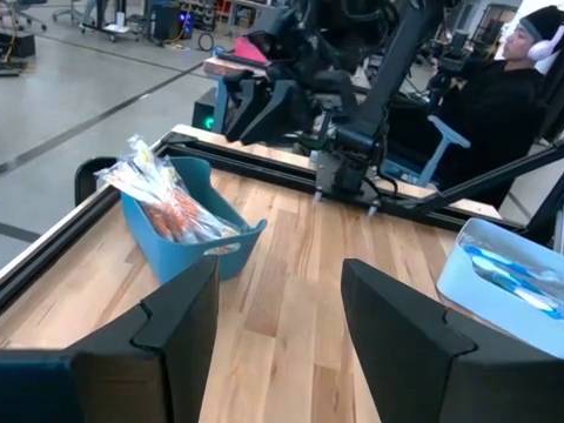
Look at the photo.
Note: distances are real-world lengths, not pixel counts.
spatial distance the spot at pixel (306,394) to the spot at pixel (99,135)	115.2 inches
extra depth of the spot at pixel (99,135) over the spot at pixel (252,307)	92.6 inches
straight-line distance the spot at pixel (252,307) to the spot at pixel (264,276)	2.4 inches
